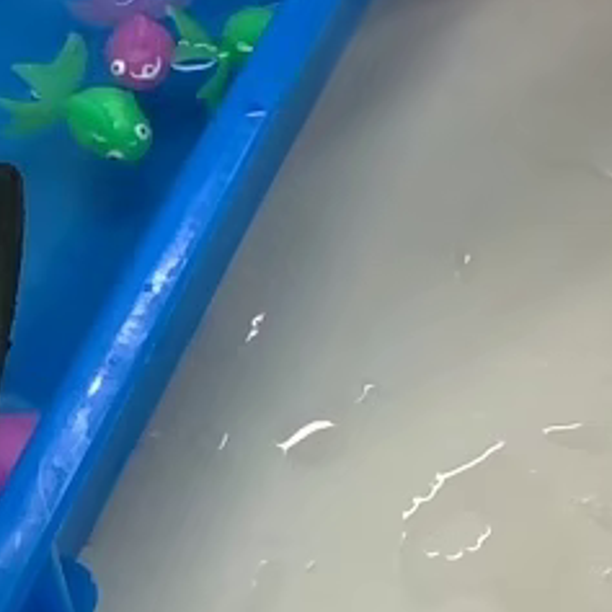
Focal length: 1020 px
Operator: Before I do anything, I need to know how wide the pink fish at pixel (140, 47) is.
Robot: 17 millimeters
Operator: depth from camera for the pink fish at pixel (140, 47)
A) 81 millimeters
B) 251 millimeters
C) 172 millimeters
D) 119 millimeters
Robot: B) 251 millimeters
